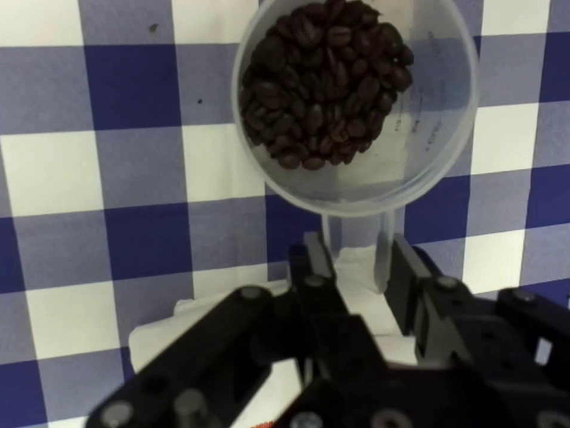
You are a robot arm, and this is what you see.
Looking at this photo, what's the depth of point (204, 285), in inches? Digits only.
9.9
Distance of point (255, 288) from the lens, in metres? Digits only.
0.123
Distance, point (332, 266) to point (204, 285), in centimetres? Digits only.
12.6
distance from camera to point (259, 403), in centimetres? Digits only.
23.9
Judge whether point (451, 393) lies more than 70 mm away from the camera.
Yep.
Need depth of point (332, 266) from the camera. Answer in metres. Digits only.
0.143
